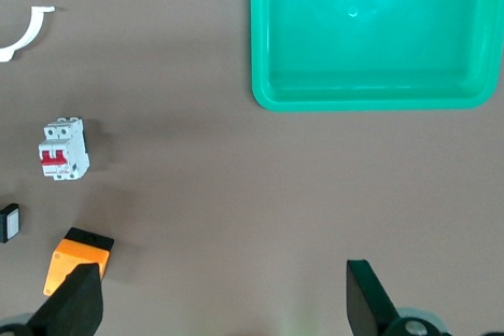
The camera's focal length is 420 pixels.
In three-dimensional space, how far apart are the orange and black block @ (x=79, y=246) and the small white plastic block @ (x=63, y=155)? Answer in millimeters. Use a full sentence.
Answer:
The straight-line distance between the orange and black block @ (x=79, y=246) and the small white plastic block @ (x=63, y=155) is 156 millimeters.
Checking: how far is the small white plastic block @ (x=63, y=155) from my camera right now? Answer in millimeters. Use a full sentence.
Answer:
The camera depth at the small white plastic block @ (x=63, y=155) is 541 millimeters.
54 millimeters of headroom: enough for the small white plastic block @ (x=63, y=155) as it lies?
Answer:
no
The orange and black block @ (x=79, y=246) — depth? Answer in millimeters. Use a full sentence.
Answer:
The camera's distance to the orange and black block @ (x=79, y=246) comes out to 610 millimeters.
